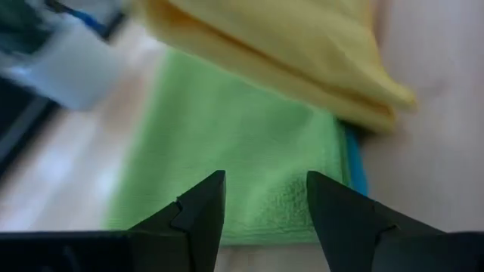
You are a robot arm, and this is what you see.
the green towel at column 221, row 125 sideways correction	2.8 cm left
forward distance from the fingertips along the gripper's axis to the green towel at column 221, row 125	8.1 cm
